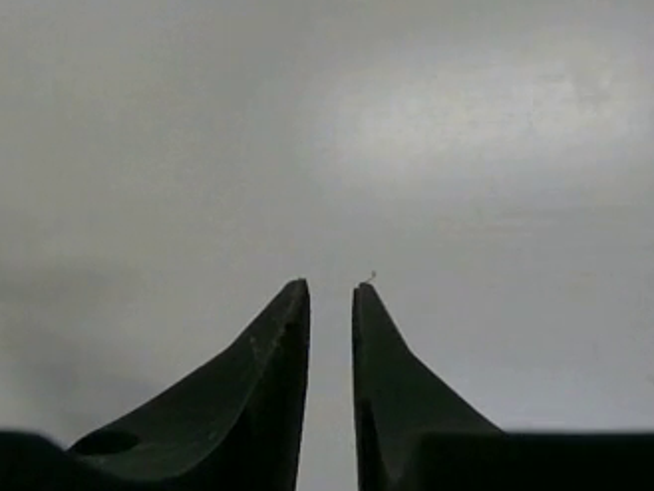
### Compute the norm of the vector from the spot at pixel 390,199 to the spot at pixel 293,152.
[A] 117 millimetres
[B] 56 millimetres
B

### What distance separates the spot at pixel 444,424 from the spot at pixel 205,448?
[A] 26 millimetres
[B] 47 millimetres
A

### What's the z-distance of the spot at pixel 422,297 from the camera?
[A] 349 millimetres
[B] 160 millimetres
A

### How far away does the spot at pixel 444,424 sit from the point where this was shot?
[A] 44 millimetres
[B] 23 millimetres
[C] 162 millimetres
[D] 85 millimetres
D

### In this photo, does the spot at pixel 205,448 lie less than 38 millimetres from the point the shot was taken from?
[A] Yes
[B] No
B

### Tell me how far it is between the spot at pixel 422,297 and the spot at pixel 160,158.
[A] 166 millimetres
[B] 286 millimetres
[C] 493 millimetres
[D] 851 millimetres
A

